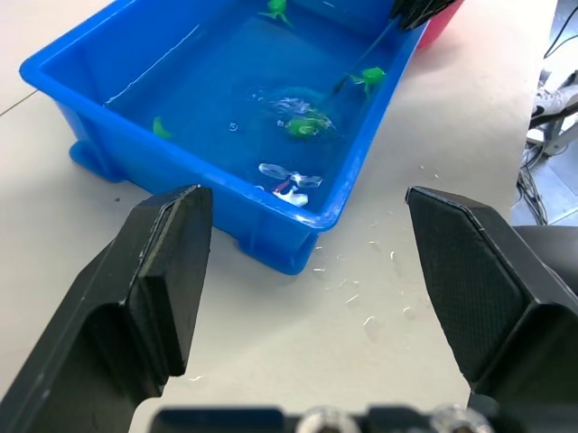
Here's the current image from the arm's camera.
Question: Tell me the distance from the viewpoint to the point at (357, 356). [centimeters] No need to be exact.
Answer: 22

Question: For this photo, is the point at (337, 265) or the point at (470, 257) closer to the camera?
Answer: point at (470, 257)

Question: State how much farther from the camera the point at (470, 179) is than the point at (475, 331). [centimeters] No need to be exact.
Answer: 24

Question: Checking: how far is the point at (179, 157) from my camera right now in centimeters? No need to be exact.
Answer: 18

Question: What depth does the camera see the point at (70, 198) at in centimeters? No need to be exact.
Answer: 23

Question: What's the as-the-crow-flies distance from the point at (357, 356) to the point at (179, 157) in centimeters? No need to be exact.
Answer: 16

